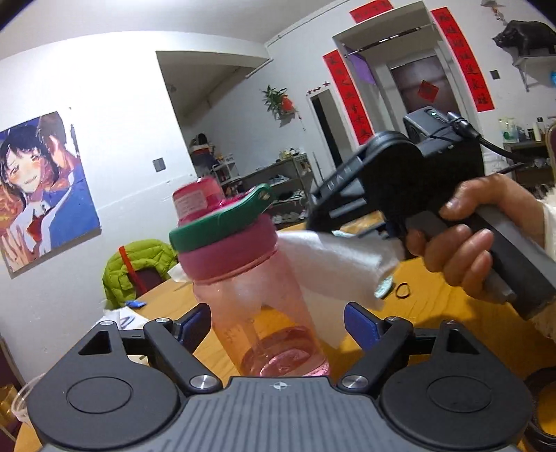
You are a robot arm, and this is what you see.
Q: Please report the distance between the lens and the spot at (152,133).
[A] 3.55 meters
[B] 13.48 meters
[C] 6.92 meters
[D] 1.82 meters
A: D
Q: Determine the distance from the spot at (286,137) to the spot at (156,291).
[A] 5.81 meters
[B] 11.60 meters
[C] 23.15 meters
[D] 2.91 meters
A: D
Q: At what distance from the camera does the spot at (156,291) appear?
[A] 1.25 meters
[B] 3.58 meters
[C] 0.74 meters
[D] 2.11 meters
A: C
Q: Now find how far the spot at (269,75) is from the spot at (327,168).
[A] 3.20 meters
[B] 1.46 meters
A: B
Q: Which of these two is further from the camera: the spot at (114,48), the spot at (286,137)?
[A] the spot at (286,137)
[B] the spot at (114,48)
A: A
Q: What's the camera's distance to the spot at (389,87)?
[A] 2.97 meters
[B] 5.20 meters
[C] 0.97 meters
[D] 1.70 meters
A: A
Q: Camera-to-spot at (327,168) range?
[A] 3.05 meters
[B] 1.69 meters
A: A
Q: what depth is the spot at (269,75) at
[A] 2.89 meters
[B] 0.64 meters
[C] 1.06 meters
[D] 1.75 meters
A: A
